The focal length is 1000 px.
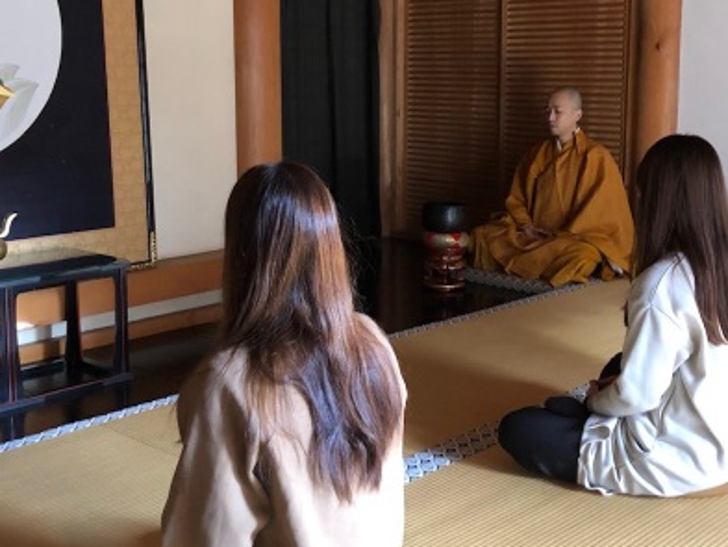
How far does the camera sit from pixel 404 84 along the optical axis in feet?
21.3

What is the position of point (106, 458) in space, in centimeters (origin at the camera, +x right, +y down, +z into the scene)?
(-71, 51, 280)

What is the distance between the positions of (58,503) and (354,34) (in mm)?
4232

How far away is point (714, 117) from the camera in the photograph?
16.8 ft

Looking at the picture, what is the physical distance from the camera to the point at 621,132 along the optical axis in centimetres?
544

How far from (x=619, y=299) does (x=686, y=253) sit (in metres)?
2.49

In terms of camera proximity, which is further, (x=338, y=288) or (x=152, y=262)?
(x=152, y=262)

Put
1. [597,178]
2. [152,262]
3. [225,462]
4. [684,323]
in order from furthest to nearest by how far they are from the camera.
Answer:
[597,178] → [152,262] → [684,323] → [225,462]

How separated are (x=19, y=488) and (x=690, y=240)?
1.77 metres

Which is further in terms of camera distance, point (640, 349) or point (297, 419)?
point (640, 349)

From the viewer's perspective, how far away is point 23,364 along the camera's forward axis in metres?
3.78

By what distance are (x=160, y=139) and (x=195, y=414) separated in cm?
303

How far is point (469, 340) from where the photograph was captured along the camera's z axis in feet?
12.9

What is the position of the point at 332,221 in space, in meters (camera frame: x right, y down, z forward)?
(-0.04, -0.07, 1.34)

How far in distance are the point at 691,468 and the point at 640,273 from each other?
50 centimetres

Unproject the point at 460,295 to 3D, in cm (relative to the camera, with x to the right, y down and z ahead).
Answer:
(47, 11, 491)

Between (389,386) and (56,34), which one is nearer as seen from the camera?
(389,386)

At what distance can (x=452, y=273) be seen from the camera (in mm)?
5070

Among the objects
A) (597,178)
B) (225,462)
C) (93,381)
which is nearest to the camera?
(225,462)

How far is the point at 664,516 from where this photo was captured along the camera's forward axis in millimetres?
2395

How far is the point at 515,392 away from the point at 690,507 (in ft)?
3.02

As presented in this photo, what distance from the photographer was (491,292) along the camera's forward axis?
501cm

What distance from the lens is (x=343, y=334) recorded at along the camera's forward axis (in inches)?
53.4
